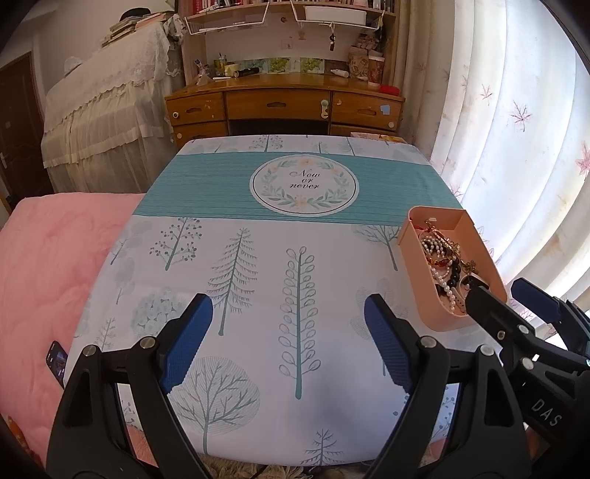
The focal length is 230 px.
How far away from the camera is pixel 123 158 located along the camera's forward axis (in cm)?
104.9

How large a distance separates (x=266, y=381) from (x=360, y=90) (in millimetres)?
1065

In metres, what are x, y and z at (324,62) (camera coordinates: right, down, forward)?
(0.228, -1.091, 1.148)

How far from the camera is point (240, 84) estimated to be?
36.02 inches

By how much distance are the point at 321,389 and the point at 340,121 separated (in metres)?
1.039

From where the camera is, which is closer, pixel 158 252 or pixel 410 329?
pixel 410 329

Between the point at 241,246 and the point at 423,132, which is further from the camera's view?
the point at 423,132

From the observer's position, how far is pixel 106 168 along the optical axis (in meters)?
1.078

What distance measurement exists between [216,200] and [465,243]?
43.6 centimetres

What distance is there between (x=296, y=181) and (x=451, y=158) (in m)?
0.535

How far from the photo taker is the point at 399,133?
3.113 ft

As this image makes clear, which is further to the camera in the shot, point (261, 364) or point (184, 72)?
point (184, 72)

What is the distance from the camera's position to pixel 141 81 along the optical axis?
833mm

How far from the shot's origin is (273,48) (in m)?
1.112

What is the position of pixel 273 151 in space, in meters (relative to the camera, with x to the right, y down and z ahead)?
(-0.035, -0.187, 0.505)

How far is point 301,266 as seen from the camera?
287mm

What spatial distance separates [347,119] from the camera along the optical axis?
0.933 metres

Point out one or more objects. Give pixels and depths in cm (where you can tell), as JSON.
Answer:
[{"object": "phone", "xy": [57, 361]}, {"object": "tree-print cloth", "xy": [258, 258], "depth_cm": 29.6}, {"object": "wooden desk", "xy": [284, 103], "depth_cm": 91.9}, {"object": "pink quilt", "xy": [44, 265]}]
